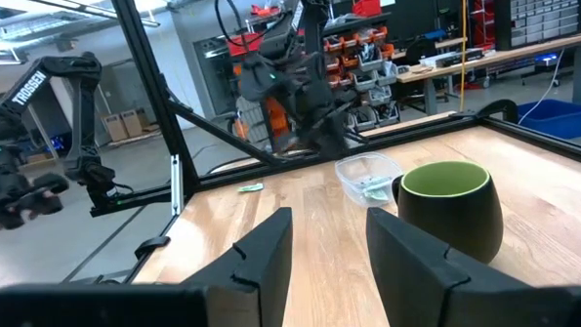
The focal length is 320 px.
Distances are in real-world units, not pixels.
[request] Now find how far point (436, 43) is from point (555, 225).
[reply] 12 feet
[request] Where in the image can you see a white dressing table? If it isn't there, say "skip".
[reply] skip
